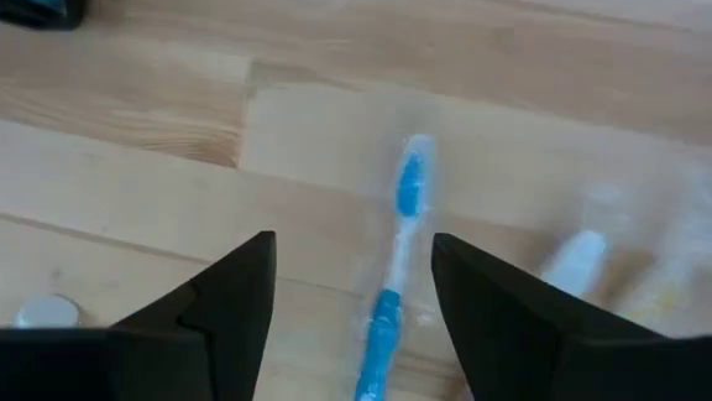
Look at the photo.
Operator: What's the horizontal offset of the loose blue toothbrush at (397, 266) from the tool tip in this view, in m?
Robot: Right 0.023 m.
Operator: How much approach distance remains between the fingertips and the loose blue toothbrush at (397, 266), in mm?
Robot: 46 mm.
